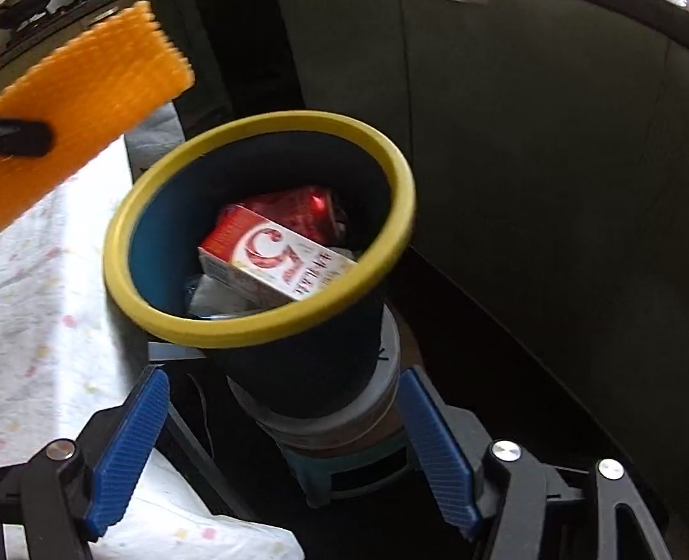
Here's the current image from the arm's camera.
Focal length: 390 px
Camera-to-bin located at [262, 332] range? Its depth is about 201 millimetres.
